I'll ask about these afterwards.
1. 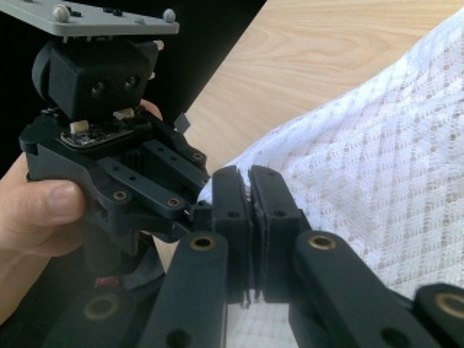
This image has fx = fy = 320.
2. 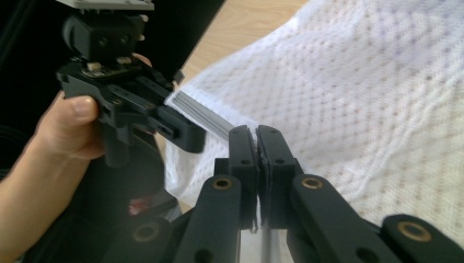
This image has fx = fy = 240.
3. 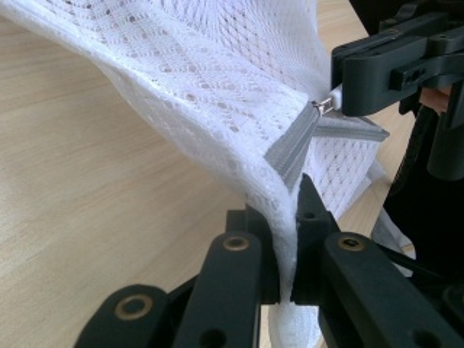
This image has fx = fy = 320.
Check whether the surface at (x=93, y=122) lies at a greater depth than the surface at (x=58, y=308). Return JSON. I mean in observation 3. {"answer": true}
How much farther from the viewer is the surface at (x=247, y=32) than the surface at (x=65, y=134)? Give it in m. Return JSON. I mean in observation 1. {"answer_m": 0.284}
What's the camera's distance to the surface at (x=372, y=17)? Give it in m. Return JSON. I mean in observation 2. {"answer_m": 0.155}
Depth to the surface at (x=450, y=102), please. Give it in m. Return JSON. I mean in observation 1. {"answer_m": 0.148}
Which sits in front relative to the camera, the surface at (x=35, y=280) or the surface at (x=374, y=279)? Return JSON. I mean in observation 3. {"answer": "surface at (x=374, y=279)"}
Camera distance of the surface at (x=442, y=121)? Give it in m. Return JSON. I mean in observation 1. {"answer_m": 0.147}
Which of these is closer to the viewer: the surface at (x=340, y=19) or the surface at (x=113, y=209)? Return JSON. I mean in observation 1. {"answer": "surface at (x=113, y=209)"}
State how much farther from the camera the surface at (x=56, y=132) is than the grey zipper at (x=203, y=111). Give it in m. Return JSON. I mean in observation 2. {"answer_m": 0.044}
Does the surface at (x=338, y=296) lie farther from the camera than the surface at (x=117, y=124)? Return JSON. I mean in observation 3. {"answer": false}
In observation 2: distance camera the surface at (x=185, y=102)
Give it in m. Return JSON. {"answer_m": 0.162}
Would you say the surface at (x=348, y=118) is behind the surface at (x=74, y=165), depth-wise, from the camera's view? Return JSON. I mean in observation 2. {"answer": false}
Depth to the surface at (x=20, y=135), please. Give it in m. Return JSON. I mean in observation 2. {"answer_m": 0.918}
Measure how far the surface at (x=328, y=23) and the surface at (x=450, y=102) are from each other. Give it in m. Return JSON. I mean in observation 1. {"answer_m": 0.175}
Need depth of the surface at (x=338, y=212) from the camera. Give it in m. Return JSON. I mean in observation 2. {"answer_m": 0.055}
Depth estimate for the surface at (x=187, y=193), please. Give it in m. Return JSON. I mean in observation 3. {"answer_m": 0.168}
